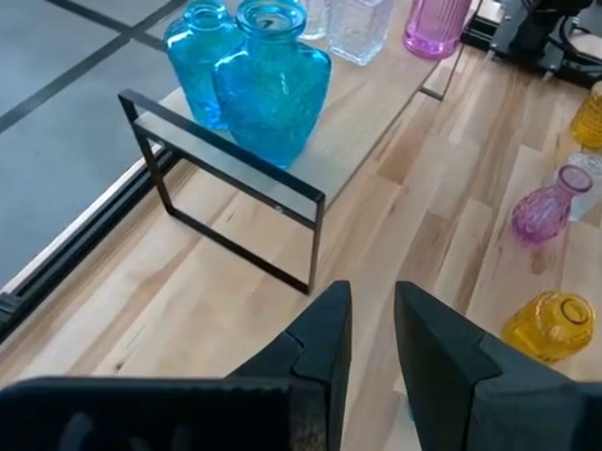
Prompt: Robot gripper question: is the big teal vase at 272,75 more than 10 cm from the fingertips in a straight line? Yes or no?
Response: yes

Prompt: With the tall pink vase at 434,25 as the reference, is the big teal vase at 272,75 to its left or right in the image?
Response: left

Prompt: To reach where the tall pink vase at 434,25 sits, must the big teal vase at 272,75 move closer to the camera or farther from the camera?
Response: farther

